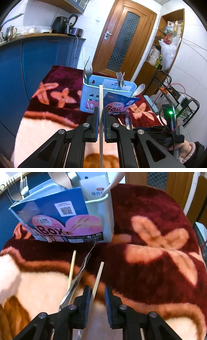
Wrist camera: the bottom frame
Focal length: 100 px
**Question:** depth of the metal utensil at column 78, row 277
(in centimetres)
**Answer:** 13.5

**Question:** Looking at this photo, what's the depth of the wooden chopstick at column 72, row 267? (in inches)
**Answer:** 5.6

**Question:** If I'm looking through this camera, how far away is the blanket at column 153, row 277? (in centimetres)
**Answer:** 12.5

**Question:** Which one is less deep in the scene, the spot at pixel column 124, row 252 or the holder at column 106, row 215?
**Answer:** holder at column 106, row 215

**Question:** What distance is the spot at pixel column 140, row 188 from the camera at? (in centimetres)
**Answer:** 29.1

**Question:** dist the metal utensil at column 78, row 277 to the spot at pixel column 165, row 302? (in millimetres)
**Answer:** 127

